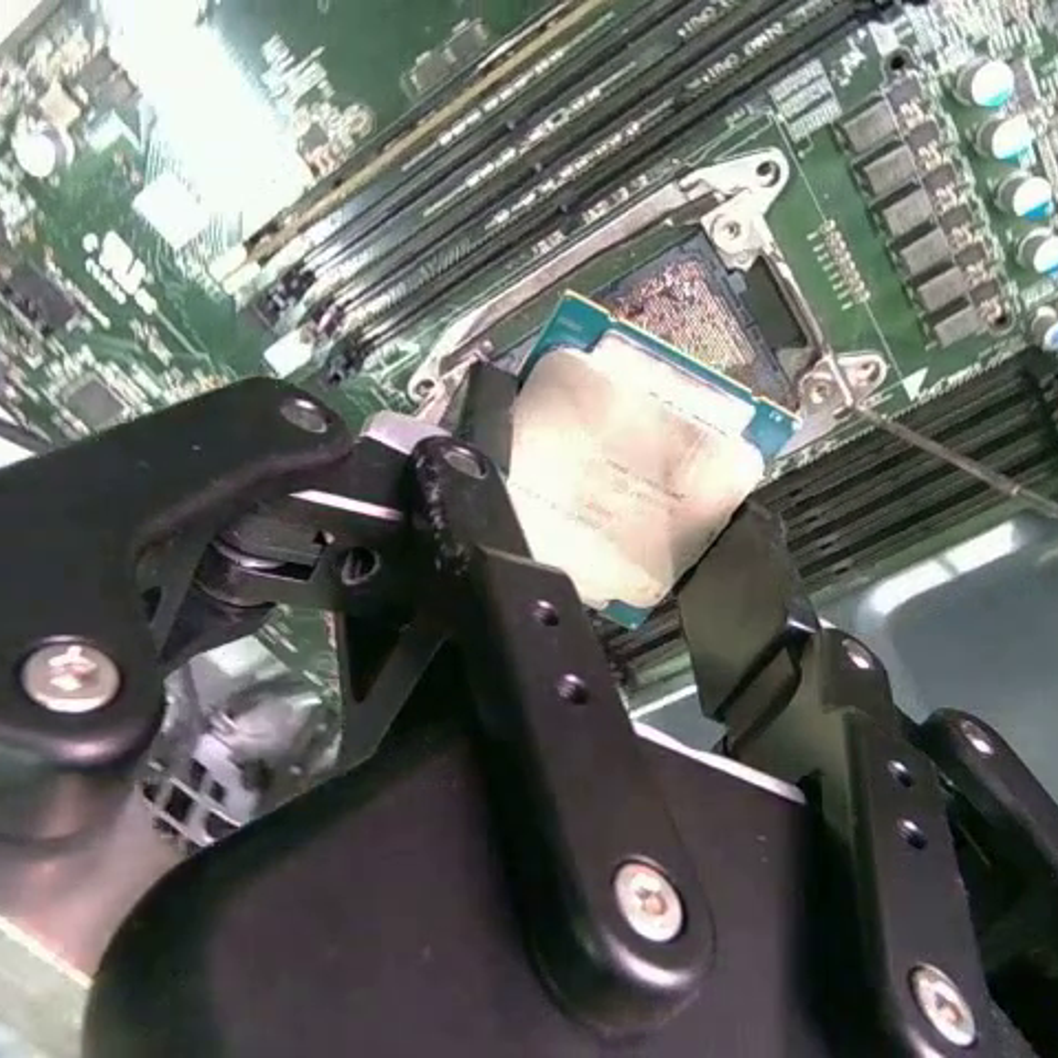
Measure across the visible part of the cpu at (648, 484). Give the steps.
True span ≈ 4.3 cm
Endpoints: (511, 405), (723, 528)
Span in the image = √((723 − 511)² + (528 − 405)²) = 245 px
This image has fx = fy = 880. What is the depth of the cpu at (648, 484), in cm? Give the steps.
Depth = focal length × true span ÷ span in the image = 880 × 4.3 ÷ 245 = 15.4 cm
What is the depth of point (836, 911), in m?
0.08
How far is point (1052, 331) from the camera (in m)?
0.20
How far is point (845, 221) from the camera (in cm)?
19.6
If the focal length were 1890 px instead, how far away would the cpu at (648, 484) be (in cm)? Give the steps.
Depth = focal length × true span ÷ span in the image = 1890 × 4.3 ÷ 245 = 33.2 cm
